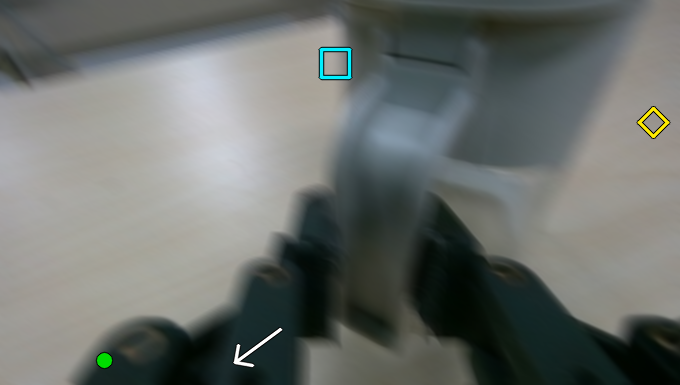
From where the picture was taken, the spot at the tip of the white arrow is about 4.9 centimetres away.
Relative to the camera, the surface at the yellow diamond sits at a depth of 22.5 centimetres.
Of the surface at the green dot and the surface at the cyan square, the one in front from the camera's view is the surface at the green dot.
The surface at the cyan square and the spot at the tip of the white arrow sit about 30.3 centimetres from each other.
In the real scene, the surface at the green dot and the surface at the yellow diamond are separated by 30.4 centimetres, point to point.
